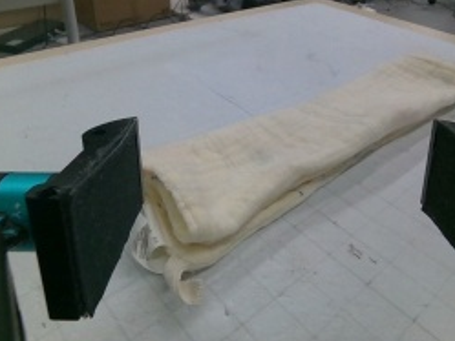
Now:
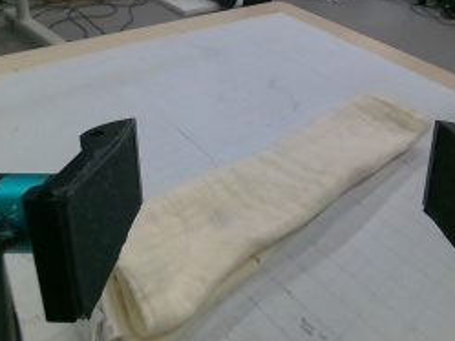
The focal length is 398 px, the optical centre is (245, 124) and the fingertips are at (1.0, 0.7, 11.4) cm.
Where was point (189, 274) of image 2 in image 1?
[231, 197]
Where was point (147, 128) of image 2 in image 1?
[189, 94]
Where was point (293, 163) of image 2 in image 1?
[333, 111]
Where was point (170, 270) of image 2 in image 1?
[213, 193]
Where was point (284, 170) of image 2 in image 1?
[324, 116]
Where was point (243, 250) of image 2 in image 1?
[286, 176]
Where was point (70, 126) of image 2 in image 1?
[116, 93]
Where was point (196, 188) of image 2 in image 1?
[236, 130]
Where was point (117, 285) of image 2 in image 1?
[159, 198]
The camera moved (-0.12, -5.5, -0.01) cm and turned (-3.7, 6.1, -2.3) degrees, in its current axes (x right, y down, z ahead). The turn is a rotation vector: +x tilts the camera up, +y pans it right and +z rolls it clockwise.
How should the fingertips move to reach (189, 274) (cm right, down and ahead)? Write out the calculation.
In image 1: (231, 197)
Lens distortion: small
With the camera's turn undone = (231, 197) rotated by (3.7, -6.1, 2.3) degrees = (186, 170)
Parallax in y = 170 - 274 = -104 px
Pixels from centre = 170 - 124 = 46 px
Depth = (focal length * move down - pixels from centre * move ahead) / parallax = (398 * (-5.5) - 46 * (-0.01)) / (-104) = (-2189 - (-0.46)) / (-104) = -2188.54 / (-104) = 21.0 cm
Right of the camera = (x - centre x) * depth / focal length = (189 - 245) * 21.0 / 398 = -3.0 cm
Down from the camera = (y - centre y) * depth / focal length = (274 - 124) * 21.0 / 398 = 7.9 cm
Offset = (right, down, depth) - fingertips = (-3.0, 7.9, 21.0) - (1.0, 0.7, 11.4) = (-4.0, 7.2, 9.6) cm
If I closed now, would that point be between the fingertips? no
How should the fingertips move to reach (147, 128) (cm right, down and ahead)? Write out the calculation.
In image 1: (189, 94)
Lens distortion: small
With the camera's turn undone = (189, 94) rotated by (3.7, -6.1, 2.3) degrees = (146, 64)
Parallax in y = 64 - 128 = -64 px
Pixels from centre = 64 - 124 = -60 px
Depth = (focal length * move down - pixels from centre * move ahead) / parallax = (398 * (-5.5) - (-60) * (-0.01)) / (-64) = (-2189 - 0.6) / (-64) = -2189.6 / (-64) = 34.2 cm
Right of the camera = (x - centre x) * depth / focal length = (147 - 245) * 34.2 / 398 = -8.4 cm
Down from the camera = (y - centre y) * depth / focal length = (128 - 124) * 34.2 / 398 = 0.3 cm
Offset = (right, down, depth) - fingertips = (-8.4, 0.3, 34.2) - (1.0, 0.7, 11.4) = (-9.4, -0.4, 22.8) cm
If I closed now, would that point be between the fingertips? no
